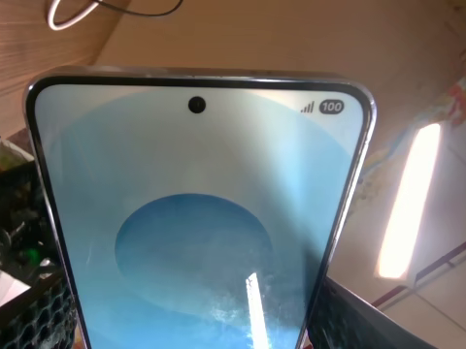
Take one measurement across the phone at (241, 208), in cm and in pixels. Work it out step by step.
Physical span ≈ 7.4 cm
Edge pixels: (49, 208), (347, 208)
Span in the image = 347 − 49 = 298 px
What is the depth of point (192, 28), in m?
0.797
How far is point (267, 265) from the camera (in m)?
0.085
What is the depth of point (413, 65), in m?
0.773
